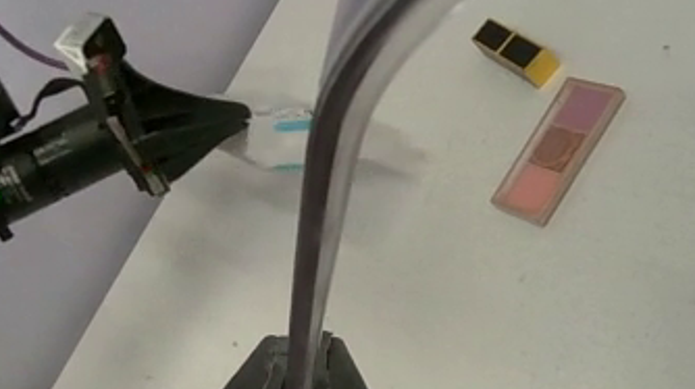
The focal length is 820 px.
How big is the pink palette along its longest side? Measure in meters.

0.106 m

